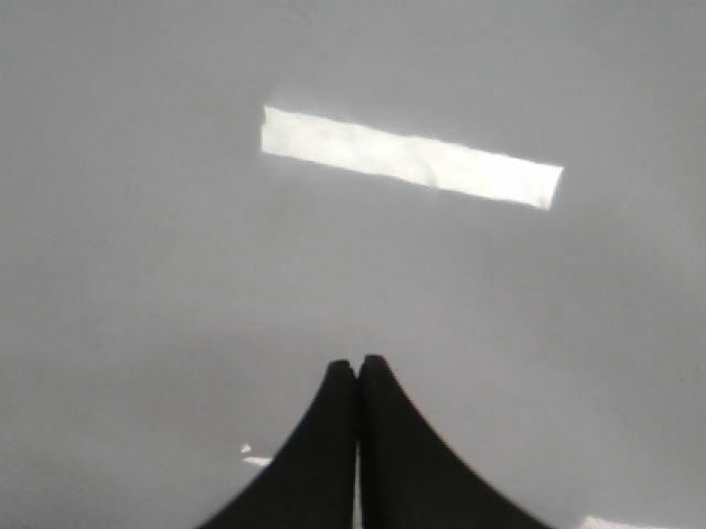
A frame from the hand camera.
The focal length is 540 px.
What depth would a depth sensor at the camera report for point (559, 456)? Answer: 195 millimetres
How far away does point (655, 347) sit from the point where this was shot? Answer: 207 millimetres
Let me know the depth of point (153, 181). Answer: 219 millimetres
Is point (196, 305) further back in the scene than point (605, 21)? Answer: no
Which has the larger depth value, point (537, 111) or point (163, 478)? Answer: point (537, 111)
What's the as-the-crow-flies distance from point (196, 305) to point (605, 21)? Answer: 222 millimetres
